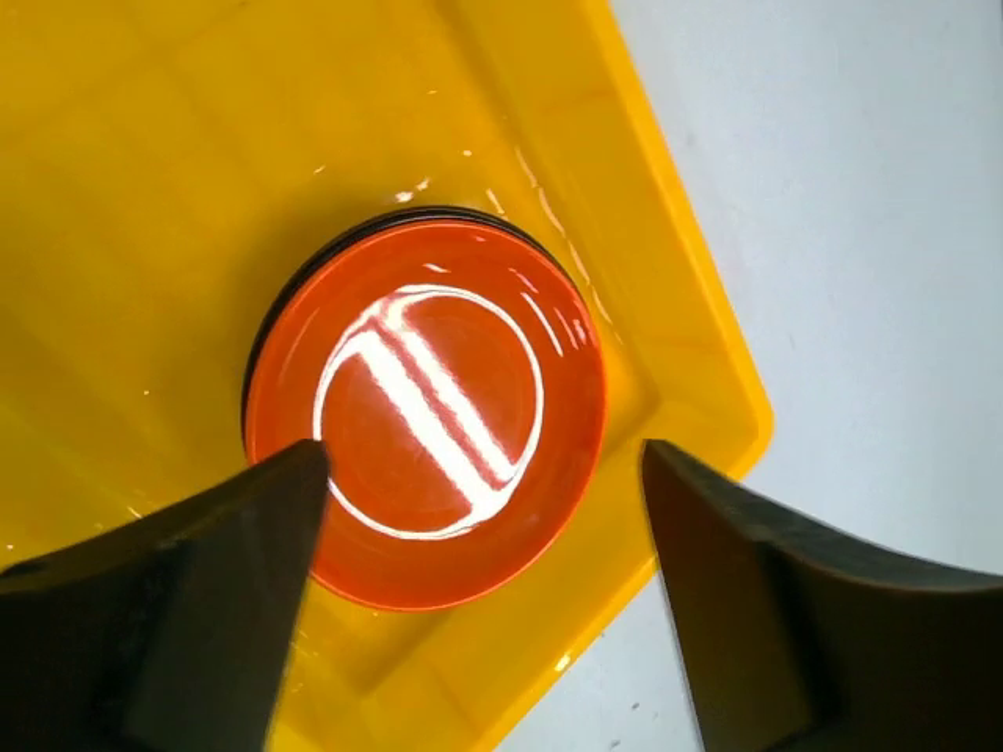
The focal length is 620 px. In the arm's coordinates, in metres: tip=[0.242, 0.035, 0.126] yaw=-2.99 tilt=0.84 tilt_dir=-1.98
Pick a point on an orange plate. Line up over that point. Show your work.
Orange plate: pixel (430, 348)
Going straight down, the gripper lands at: (366, 385)
Offset right in the image ~ 0.025 m
Offset up in the image ~ 0.012 m
Image right, in the arm's axes = (cos(yaw), sin(yaw)) = (cos(-2.99), sin(-2.99)) = (-0.989, -0.151)
Image up, in the arm's axes = (-sin(yaw), cos(yaw)) = (0.151, -0.989)
Move = offset right * image right + offset up * image up = 0.025 * (-0.989, -0.151) + 0.012 * (0.151, -0.989) = (-0.023, -0.016) m
New position = tip + move = (0.242, 0.035) + (-0.023, -0.016) = (0.219, 0.019) m
Length of the move = sqrt((-0.023)**2 + (-0.016)**2) = 0.028 m
Lined up to begin with (within 0.02 m)? 0.028 >= 0.02, so no
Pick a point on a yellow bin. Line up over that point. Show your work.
Yellow bin: pixel (190, 141)
Going straight down, the gripper lands at: (366, 385)
Offset right in the image ~ -0.049 m
Offset up in the image ~ 0.085 m
Image right, in the arm's axes = (cos(yaw), sin(yaw)) = (cos(-2.99), sin(-2.99)) = (-0.989, -0.151)
Image up, in the arm's axes = (-sin(yaw), cos(yaw)) = (0.151, -0.989)
Move = offset right * image right + offset up * image up = -0.049 * (-0.989, -0.151) + 0.085 * (0.151, -0.989) = (0.061, -0.077) m
New position = tip + move = (0.242, 0.035) + (0.061, -0.077) = (0.303, -0.042) m
Length of the move = sqrt(0.061**2 + (-0.077)**2) = 0.098 m
Lined up to begin with (within 0.02 m)? 0.098 >= 0.02, so no
